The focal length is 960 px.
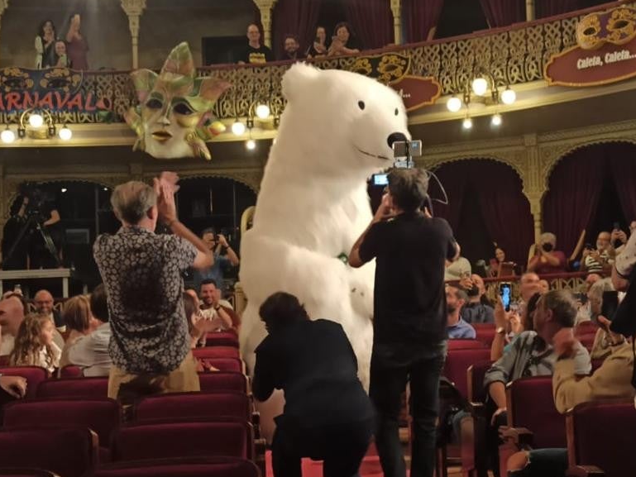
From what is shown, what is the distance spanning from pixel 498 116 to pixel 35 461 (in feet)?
33.6

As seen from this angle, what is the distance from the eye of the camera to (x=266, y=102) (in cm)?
1377

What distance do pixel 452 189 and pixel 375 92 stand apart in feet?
32.3

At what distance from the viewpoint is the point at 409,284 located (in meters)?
3.83

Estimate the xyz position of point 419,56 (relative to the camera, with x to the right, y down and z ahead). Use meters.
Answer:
(1.36, -2.44, 13.06)

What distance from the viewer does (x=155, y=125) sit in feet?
44.0

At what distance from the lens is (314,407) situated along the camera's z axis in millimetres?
3298

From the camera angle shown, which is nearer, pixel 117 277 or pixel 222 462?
pixel 222 462

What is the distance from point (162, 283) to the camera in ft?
11.9

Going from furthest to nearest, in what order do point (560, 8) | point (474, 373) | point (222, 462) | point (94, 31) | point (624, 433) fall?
1. point (94, 31)
2. point (560, 8)
3. point (474, 373)
4. point (624, 433)
5. point (222, 462)

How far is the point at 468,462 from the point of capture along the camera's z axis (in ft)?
13.3

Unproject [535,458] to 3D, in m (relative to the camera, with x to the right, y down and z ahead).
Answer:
(0.72, 0.73, 3.24)

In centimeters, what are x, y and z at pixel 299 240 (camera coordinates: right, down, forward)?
(-10, 1, 513)

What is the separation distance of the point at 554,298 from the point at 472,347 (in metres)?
2.08

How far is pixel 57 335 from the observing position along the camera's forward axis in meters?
6.61

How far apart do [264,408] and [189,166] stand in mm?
10505

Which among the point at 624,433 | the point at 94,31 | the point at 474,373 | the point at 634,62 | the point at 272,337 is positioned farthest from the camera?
the point at 94,31

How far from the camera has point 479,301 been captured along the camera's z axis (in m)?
8.70

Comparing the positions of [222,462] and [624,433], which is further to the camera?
[624,433]

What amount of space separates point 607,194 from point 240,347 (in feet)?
32.6

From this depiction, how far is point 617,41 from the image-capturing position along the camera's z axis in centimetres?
1118

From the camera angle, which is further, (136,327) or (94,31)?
(94,31)

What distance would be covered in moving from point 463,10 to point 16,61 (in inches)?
301
